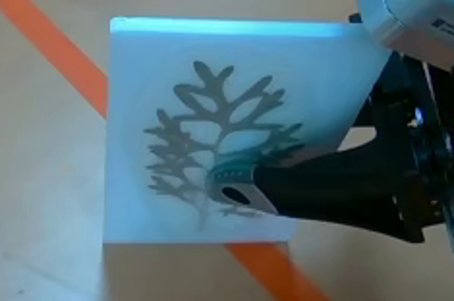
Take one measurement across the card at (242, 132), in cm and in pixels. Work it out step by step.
Physical size ≈ 8.9 cm
Endpoints: (108, 129), (344, 135)
Size in pixels = √((344 - 108)² + (135 - 129)²) = 236 px
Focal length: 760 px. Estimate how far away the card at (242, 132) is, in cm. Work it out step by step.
Depth = focal length · physical size / size in pixels = 760 · 8.9 / 236 = 28.7 cm
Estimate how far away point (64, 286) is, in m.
0.350
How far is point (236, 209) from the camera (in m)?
0.337
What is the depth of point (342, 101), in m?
0.271
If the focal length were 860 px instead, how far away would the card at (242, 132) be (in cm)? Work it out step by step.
Depth = focal length · physical size / size in pixels = 860 · 8.9 / 236 = 32.4 cm
